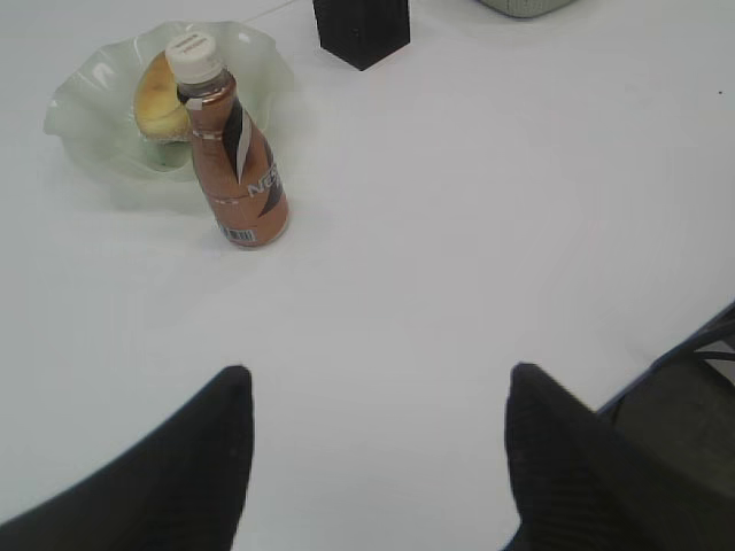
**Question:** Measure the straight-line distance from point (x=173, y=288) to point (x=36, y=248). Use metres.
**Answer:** Approx. 0.137 meters

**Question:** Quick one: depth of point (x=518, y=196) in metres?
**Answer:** Approx. 0.462 meters

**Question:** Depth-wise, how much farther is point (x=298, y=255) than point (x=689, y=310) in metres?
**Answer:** Approx. 0.060 meters

